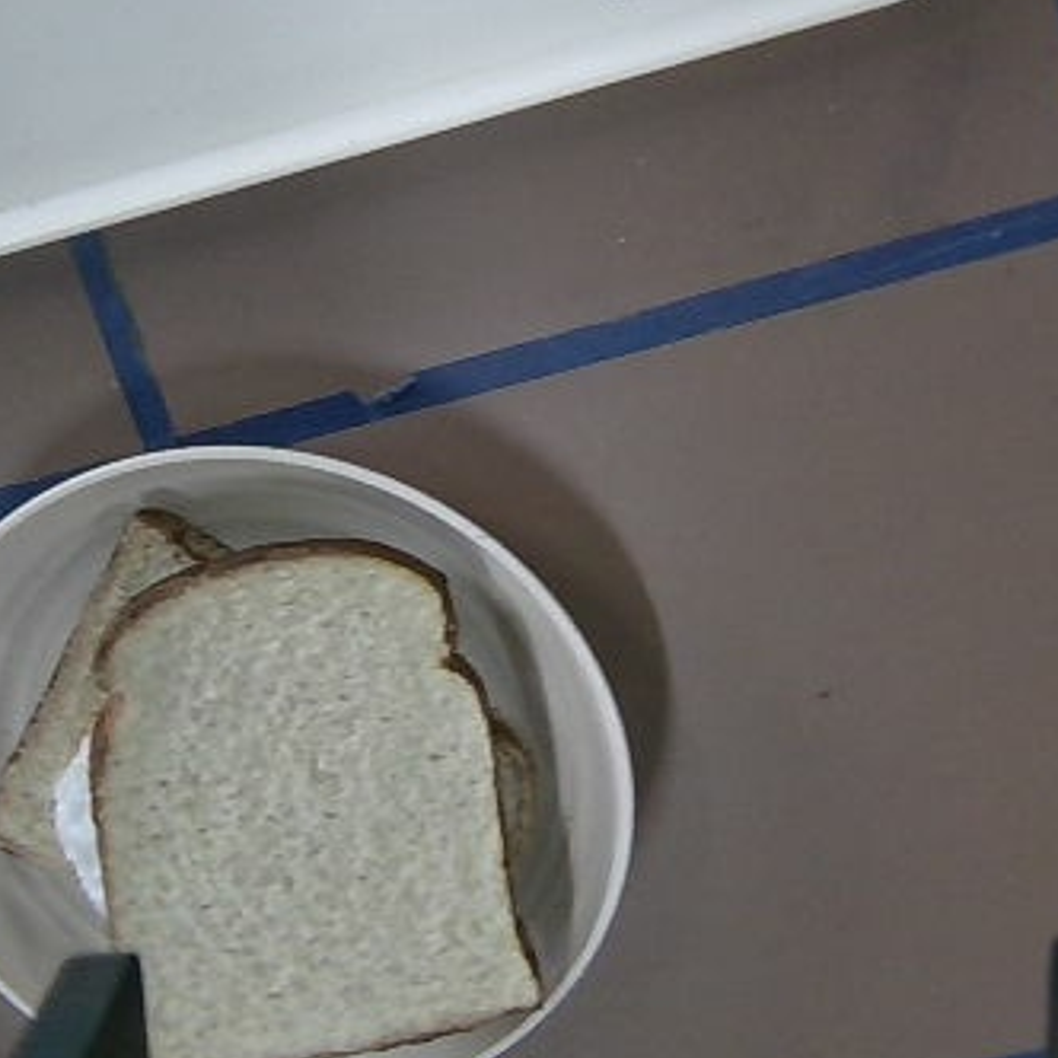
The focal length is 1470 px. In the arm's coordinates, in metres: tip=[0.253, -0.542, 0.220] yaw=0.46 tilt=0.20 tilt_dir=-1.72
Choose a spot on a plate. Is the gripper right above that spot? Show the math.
Plate: pixel (584, 734)
Going straight down, the gripper lands at: (627, 449)
Gap right in the image ≈ -0.010 m
Gap up in the image ≈ -0.074 m
Image right, in the arm's axes = (cos(yaw), sin(yaw)) = (cos(0.46), sin(0.46)) = (0.896, 0.444)
Image up, in the arm's axes = (-sin(yaw), cos(yaw)) = (-0.444, 0.896)
Move = gap right · image right + gap up · image up = -0.010 · (0.896, 0.444) + (-0.074) · (-0.444, 0.896) = (0.024, -0.071) m
New position = tip + move = (0.253, -0.542) + (0.024, -0.071) = (0.277, -0.613) m
Distance to move = √(0.024² + (-0.071)²) = 0.075 m
Lined up (within 0.02 m)? 0.075 ≥ 0.02, so no
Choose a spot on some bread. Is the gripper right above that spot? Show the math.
Bread: pixel (297, 862)
Going straight down, the gripper lands at: (627, 449)
Gap right in the image ≈ -0.081 m
Gap up in the image ≈ -0.098 m
Image right, in the arm's axes = (cos(yaw), sin(yaw)) = (cos(0.46), sin(0.46)) = (0.896, 0.444)
Image up, in the arm's axes = (-sin(yaw), cos(yaw)) = (-0.444, 0.896)
Move = gap right · image right + gap up · image up = -0.081 · (0.896, 0.444) + (-0.098) · (-0.444, 0.896) = (-0.029, -0.124) m
New position = tip + move = (0.253, -0.542) + (-0.029, -0.124) = (0.224, -0.666) m
Distance to move = √((-0.029)² + (-0.124)²) = 0.127 m
Lined up (within 0.02 m)? 0.127 ≥ 0.02, so no
